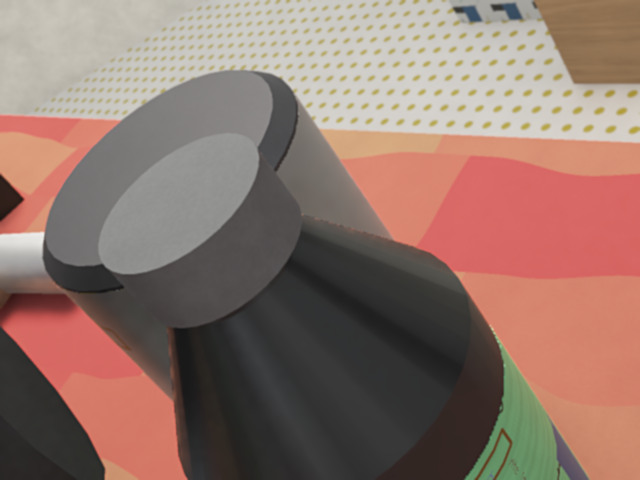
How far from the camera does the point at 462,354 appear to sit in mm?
173

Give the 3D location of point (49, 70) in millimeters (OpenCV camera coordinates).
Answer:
(-681, -427, 2664)

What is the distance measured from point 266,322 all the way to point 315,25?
83.09 inches

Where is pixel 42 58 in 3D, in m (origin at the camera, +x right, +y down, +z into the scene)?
(-0.693, -0.453, 2.643)

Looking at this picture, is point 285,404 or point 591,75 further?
point 591,75

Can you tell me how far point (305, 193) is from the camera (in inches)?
9.49

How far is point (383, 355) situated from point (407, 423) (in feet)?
0.037

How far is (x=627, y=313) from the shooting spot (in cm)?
29.5

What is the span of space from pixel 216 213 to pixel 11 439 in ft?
0.226

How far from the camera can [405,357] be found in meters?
0.168

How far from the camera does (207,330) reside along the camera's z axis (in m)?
0.165

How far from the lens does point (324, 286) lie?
166mm

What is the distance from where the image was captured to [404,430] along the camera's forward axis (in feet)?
0.543

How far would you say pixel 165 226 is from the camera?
0.529 ft

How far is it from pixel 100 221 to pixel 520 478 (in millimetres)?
117

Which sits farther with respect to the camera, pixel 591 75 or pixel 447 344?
pixel 591 75

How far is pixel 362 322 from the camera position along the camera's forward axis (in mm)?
167

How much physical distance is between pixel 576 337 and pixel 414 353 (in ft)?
0.466

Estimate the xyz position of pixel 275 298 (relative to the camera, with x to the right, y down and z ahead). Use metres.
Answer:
(-0.007, 0.009, 0.163)

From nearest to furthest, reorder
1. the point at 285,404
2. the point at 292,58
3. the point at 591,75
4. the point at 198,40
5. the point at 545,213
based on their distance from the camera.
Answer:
the point at 285,404, the point at 545,213, the point at 591,75, the point at 292,58, the point at 198,40

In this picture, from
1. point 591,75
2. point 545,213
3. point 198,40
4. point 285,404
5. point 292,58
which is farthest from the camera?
point 198,40
